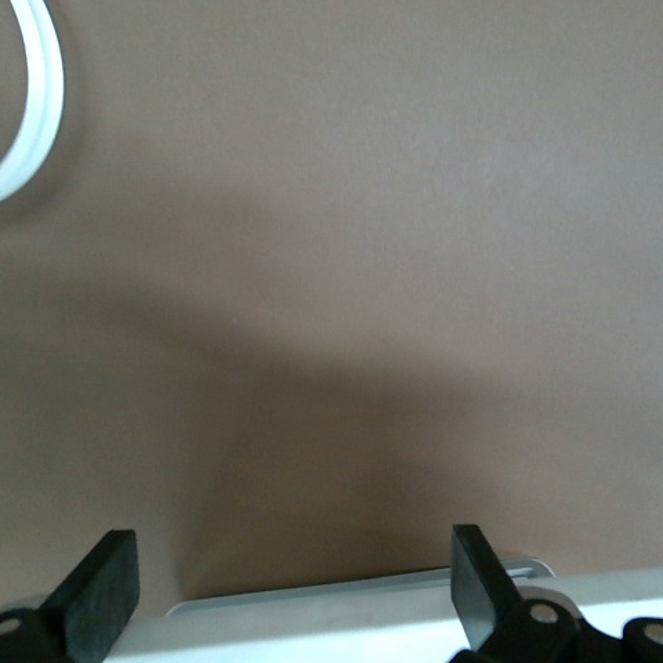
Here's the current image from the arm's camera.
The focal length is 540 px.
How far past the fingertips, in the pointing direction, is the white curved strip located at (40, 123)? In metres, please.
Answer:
0.122 meters.
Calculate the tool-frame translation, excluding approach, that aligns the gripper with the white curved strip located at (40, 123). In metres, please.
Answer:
Left 0.139 meters, then up 0.162 meters.
